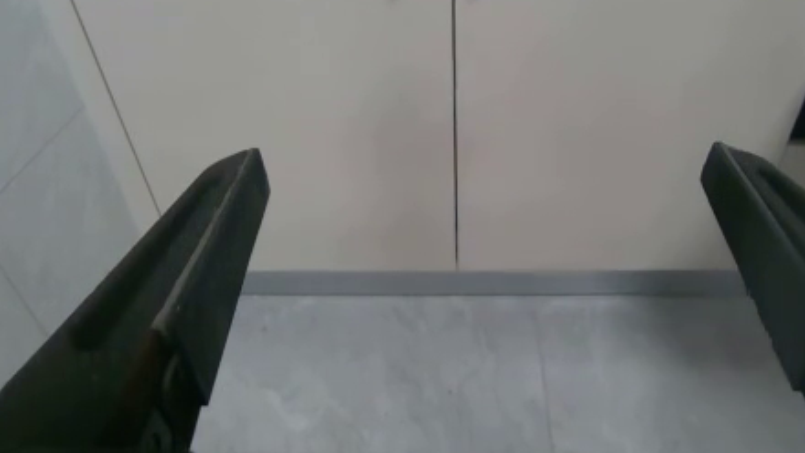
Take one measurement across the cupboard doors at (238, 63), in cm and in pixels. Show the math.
Actual size ≈ 39.8 cm
Opposite edges: (99, 63), (452, 63)
Apparent size = 452 − 99 = 353 px
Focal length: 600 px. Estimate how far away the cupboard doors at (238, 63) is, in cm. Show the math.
Depth = focal length × actual size / apparent size = 600 × 39.8 / 353 = 67.6 cm
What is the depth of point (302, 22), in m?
0.632
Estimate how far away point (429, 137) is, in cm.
72.5
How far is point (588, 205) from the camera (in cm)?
78.8
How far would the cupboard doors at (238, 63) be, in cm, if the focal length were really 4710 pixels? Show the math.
Depth = focal length × actual size / apparent size = 4710 × 39.8 / 353 = 531.0 cm
